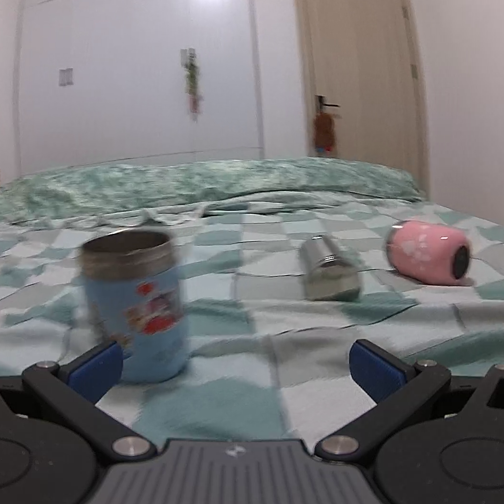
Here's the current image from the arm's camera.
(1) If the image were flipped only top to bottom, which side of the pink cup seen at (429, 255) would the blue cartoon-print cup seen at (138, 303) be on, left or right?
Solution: left
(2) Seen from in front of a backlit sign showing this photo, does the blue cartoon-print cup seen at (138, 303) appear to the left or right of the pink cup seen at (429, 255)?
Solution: left
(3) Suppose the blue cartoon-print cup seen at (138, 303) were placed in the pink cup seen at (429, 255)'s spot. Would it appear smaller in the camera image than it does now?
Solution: yes
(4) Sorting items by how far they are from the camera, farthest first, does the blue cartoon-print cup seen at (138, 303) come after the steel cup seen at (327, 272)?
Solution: yes
